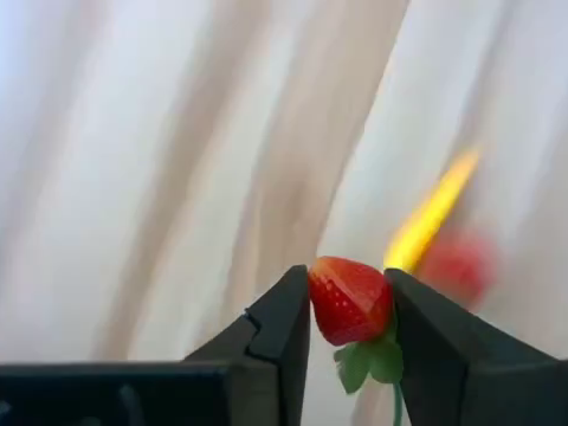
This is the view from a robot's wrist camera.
Distance (the surface at (369,118), the surface at (76,163)) = 141 mm
the surface at (59,70) camera range = 185 mm
the surface at (103,211) camera distance = 189 mm
